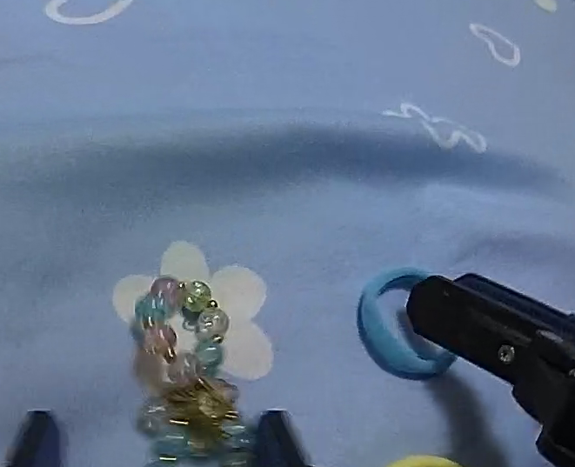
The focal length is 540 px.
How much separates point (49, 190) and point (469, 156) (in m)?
0.139

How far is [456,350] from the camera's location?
0.123 metres

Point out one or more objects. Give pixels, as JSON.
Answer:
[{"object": "beaded bracelet", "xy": [193, 425]}]

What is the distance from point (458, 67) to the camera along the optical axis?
224mm

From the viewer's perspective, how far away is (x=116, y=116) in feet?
0.439

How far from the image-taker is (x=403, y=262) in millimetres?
143

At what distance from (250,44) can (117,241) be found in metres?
0.092

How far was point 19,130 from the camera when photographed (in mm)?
120

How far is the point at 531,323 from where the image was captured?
114mm

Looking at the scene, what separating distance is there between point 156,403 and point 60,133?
70mm

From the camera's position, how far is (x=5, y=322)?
0.094m

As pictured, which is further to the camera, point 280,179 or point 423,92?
point 423,92

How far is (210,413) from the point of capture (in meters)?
0.101

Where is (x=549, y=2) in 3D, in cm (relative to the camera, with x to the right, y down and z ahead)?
(21.8, -18.4, 36.7)

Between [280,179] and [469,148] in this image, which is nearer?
[280,179]

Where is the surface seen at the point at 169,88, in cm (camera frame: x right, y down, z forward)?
(-3.2, -4.2, 14.7)

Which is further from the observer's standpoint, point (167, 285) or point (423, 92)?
point (423, 92)
